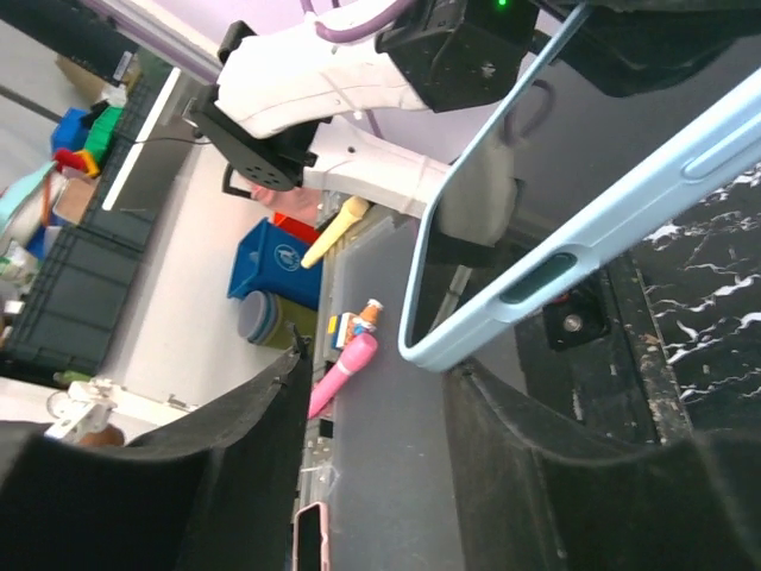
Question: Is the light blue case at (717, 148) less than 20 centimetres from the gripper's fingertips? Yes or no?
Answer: yes

